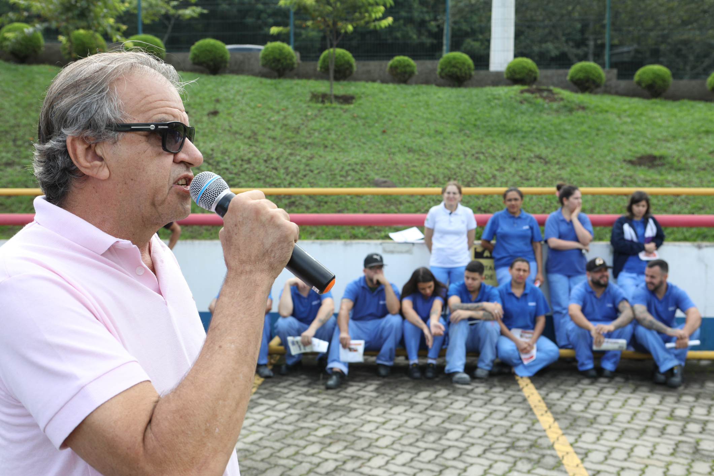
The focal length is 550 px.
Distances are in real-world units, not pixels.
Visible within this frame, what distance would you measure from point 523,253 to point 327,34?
35.2ft

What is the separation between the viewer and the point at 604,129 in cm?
1439

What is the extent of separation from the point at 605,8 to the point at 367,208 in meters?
17.9

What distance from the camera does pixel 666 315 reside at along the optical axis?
6.47m

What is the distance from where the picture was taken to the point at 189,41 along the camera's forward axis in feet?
64.5

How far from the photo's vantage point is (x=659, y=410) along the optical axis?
212 inches

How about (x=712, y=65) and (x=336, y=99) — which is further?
(x=712, y=65)

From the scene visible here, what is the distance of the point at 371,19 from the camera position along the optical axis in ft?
50.2

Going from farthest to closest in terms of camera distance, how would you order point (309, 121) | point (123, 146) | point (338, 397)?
point (309, 121)
point (338, 397)
point (123, 146)

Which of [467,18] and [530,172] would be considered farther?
[467,18]

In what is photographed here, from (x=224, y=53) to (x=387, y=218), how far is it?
12.7 metres

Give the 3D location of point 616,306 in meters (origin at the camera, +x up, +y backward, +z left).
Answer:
(-0.82, -6.66, -3.12)

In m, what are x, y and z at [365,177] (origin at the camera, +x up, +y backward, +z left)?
(1.26, -11.51, -0.17)

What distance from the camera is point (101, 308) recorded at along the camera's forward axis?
3.63 ft

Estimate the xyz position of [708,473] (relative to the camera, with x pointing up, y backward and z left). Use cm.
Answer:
(-175, -414, -262)

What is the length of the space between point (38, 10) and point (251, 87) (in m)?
5.87

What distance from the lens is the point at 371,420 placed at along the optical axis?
16.8 ft

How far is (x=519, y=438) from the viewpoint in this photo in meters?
4.73

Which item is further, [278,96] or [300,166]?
[278,96]

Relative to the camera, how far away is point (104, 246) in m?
1.18

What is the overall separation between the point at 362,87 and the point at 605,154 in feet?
24.1

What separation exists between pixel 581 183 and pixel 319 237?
6068 millimetres

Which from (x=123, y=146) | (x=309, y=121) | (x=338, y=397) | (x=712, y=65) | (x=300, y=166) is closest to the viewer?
(x=123, y=146)
